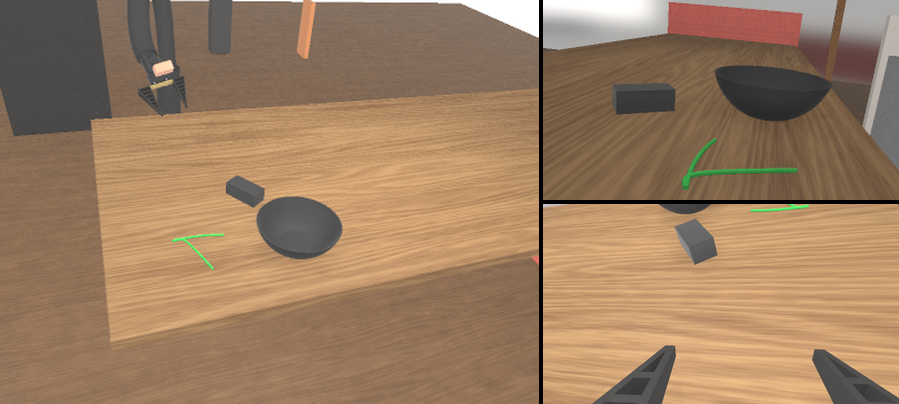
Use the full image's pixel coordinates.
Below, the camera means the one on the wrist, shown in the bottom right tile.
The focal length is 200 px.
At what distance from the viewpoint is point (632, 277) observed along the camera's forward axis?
13.81 inches

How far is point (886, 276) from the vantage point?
0.25 meters

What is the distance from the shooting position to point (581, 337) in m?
0.28

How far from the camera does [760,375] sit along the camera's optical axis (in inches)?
7.79

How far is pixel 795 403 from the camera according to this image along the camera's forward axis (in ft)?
0.58

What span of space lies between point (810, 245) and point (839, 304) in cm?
12.6

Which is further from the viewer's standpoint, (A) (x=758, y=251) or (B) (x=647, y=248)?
(B) (x=647, y=248)

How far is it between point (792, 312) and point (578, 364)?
264 mm

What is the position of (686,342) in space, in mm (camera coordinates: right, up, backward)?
(-40, -45, -240)

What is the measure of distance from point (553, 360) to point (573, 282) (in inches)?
6.64

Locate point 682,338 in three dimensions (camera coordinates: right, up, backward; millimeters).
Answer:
(-46, -41, -245)

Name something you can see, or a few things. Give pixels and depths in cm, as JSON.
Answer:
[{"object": "block", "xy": [696, 241], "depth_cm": 32.3}]

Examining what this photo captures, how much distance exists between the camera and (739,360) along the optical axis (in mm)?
212

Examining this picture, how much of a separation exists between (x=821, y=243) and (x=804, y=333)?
0.567 ft

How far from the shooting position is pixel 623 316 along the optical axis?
289mm

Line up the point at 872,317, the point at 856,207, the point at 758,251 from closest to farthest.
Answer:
1. the point at 872,317
2. the point at 758,251
3. the point at 856,207

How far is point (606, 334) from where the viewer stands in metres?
0.27

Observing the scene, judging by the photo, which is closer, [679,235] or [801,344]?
[801,344]
